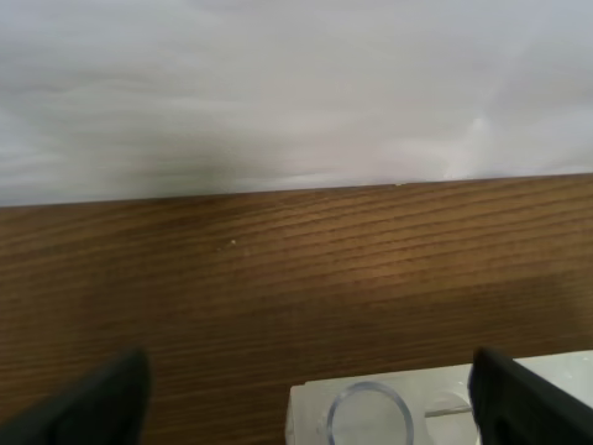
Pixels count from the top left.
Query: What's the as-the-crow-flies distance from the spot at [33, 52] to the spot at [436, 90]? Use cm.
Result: 19.9
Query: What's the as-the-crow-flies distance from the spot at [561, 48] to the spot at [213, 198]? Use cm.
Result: 22.0
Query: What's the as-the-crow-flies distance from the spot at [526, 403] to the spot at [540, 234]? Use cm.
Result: 23.2
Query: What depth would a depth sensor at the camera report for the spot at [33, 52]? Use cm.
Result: 18.1
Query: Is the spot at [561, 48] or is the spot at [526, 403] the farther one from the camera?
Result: spot at [561, 48]
